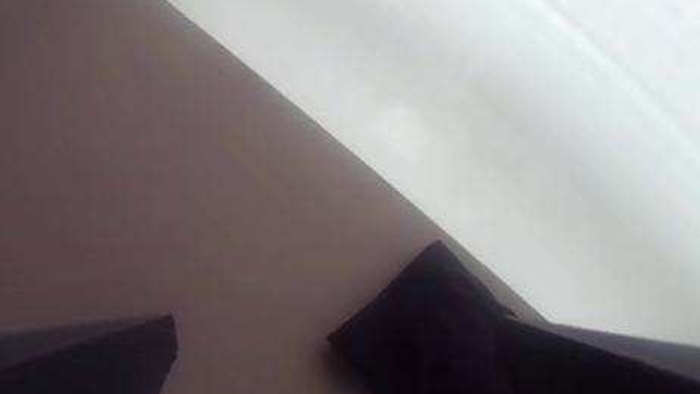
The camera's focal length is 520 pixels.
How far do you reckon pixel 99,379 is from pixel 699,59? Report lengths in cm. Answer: approx. 54.4 cm
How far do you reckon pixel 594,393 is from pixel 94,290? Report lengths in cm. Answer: approx. 47.9 cm
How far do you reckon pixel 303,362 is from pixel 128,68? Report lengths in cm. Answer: approx. 40.4 cm
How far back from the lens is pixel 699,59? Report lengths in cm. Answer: approx. 41.8 cm
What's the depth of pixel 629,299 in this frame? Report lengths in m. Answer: approx. 0.650 m
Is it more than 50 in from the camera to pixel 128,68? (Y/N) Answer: N
